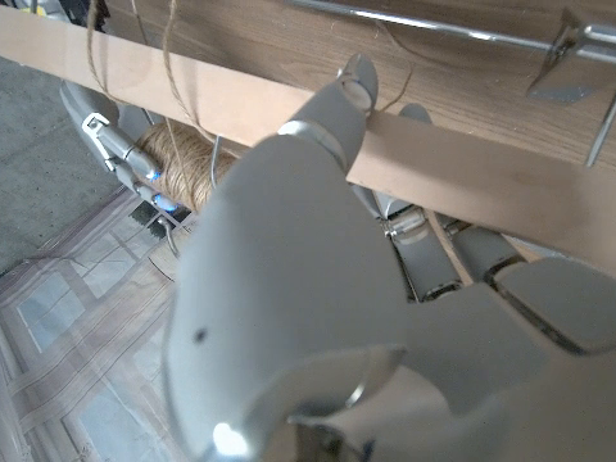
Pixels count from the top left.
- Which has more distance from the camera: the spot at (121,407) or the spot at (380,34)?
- The spot at (121,407).
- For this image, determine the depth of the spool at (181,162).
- Approximately 29.5 centimeters.
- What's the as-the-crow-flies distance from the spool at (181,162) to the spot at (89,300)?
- Approximately 62.3 centimeters.
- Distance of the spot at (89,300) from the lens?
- Approximately 73.3 centimeters.
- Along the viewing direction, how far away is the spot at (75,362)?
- Approximately 65.4 centimeters.
